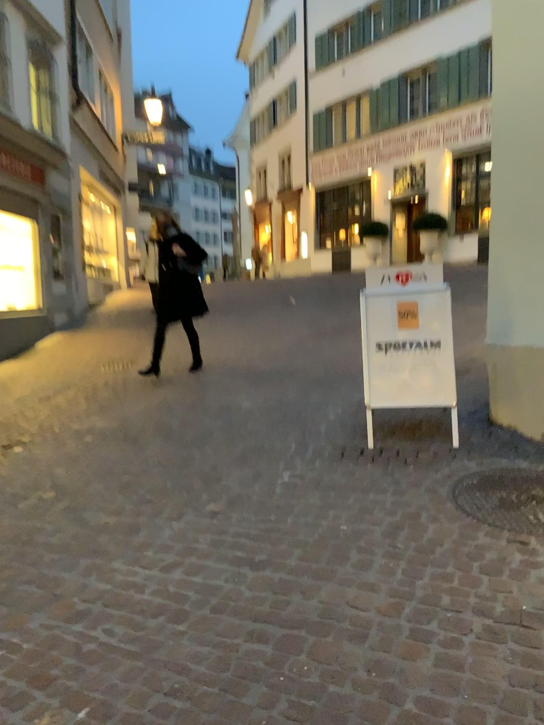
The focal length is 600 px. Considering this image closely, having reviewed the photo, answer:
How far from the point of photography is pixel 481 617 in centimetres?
197

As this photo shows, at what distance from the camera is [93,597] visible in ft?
7.43

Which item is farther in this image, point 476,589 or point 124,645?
point 476,589

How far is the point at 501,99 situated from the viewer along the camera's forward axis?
3631mm

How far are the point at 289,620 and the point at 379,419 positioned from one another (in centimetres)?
204

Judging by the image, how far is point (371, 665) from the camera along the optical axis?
70.0 inches

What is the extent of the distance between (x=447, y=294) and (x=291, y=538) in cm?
191

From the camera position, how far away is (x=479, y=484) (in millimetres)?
3004

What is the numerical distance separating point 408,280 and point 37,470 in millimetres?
2576

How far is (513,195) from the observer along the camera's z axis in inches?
146

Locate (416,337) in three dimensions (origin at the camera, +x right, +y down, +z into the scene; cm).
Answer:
(89, -11, 368)

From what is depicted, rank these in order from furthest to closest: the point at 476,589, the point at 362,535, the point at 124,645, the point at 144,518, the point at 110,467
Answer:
the point at 110,467
the point at 144,518
the point at 362,535
the point at 476,589
the point at 124,645

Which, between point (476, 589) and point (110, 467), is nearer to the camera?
point (476, 589)

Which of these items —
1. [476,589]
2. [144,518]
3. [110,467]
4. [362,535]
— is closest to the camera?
[476,589]

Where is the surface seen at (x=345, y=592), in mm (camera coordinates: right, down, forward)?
(269, 852, 2158)

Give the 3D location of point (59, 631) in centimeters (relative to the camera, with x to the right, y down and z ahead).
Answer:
(-73, 96, 208)

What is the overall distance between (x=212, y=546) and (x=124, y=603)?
1.57 ft

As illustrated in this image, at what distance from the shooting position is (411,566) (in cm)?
230

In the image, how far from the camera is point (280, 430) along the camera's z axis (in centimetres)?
409

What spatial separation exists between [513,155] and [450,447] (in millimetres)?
1813

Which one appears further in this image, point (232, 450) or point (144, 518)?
point (232, 450)

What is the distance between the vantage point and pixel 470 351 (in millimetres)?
3930

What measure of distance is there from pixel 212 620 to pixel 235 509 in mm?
892
